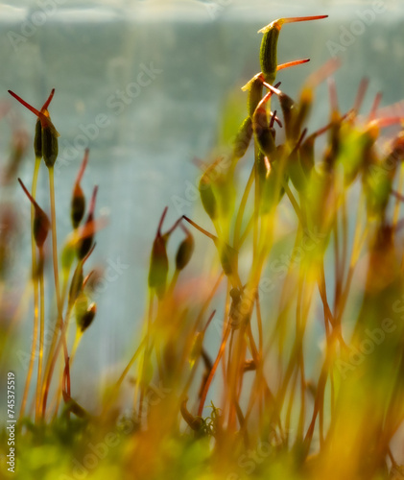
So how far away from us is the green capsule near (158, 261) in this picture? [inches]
1.5 in.
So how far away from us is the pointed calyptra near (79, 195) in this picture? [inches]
1.6 in.
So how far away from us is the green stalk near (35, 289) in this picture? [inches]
1.7 in.
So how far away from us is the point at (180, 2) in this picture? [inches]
1.9 in.
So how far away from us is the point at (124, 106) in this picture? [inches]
1.9 in.
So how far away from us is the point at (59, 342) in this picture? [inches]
1.7 in.
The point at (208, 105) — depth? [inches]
1.9 in.
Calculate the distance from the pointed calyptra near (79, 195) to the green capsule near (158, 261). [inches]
0.2 in.
